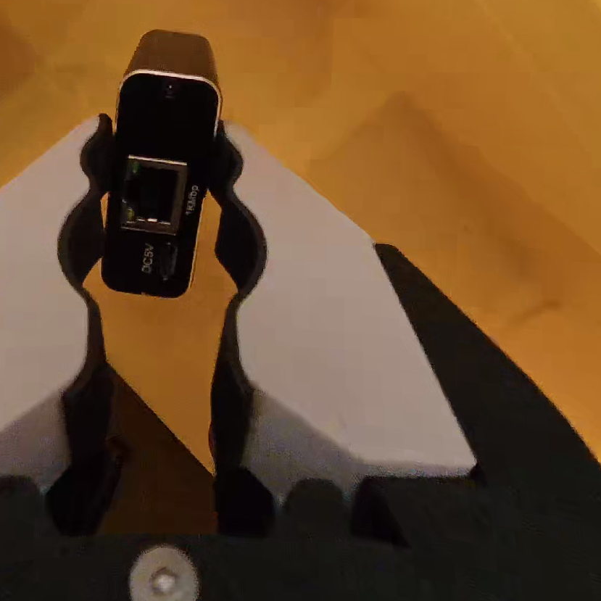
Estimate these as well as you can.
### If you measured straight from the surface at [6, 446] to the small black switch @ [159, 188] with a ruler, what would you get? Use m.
approximately 0.071m

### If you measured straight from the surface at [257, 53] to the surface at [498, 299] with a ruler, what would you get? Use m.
approximately 0.110m

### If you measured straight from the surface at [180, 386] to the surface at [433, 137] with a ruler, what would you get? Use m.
approximately 0.117m

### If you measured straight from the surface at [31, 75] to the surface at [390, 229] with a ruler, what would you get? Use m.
approximately 0.124m

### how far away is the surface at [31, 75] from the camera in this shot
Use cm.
approximately 16.1cm

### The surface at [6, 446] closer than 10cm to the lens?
yes

